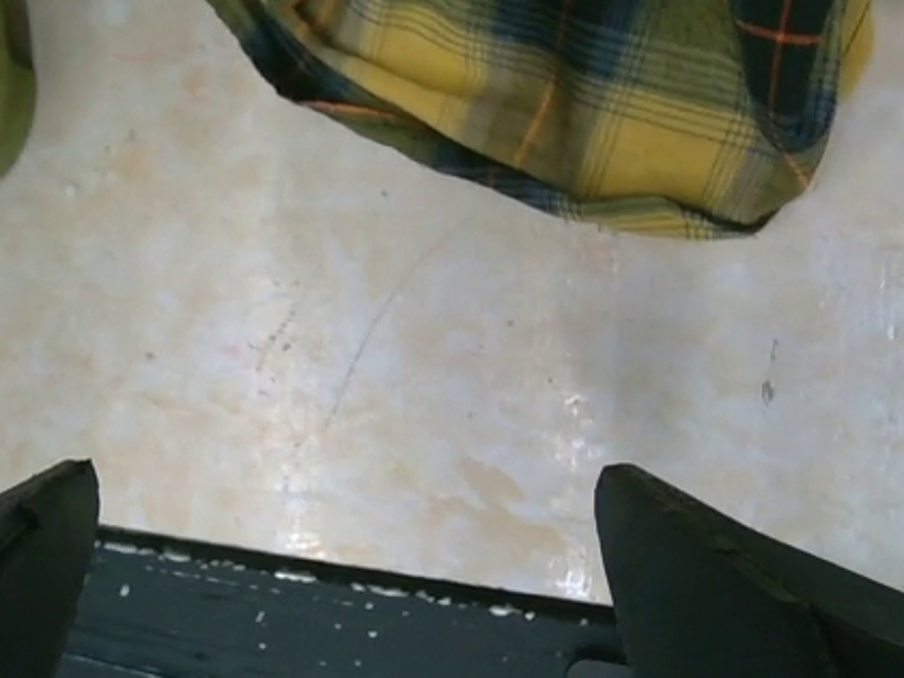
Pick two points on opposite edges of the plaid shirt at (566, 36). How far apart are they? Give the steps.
Real size: about 22.7 cm
Endpoints: (237, 36), (866, 36)
Size in pixels = 866 - 237 = 629 px
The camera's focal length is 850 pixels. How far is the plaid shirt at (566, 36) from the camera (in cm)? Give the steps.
Depth = focal length * real size / size in pixels = 850 * 22.7 / 629 = 30.7 cm
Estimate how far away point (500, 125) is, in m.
0.300
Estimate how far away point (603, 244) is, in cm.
30.5
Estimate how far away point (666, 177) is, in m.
0.289
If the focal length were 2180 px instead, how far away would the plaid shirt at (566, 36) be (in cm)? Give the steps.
Depth = focal length * real size / size in pixels = 2180 * 22.7 / 629 = 78.7 cm
